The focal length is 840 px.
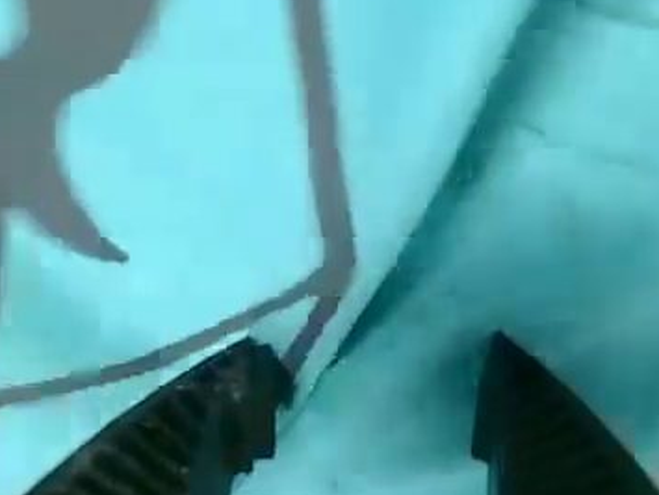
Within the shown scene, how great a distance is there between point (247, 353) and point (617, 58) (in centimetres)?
6.6

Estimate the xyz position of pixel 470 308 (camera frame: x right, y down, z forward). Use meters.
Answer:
(0.022, 0.009, 0.130)

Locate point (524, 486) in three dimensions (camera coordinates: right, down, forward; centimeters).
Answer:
(2.3, 2.8, 9.7)

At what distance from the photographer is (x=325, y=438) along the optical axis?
0.141m

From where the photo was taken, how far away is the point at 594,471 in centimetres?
9.9

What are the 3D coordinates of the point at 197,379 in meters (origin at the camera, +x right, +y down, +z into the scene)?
(-0.019, 0.019, 0.119)

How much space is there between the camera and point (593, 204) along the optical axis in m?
0.121

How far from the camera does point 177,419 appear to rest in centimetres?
11.1

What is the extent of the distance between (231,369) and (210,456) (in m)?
0.015

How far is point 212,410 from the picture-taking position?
11.3 centimetres

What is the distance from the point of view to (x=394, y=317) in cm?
13.3

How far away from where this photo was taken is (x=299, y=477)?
145 millimetres

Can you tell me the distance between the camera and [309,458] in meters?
0.143

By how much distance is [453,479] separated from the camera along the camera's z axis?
141mm

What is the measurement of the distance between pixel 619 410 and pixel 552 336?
0.018 m
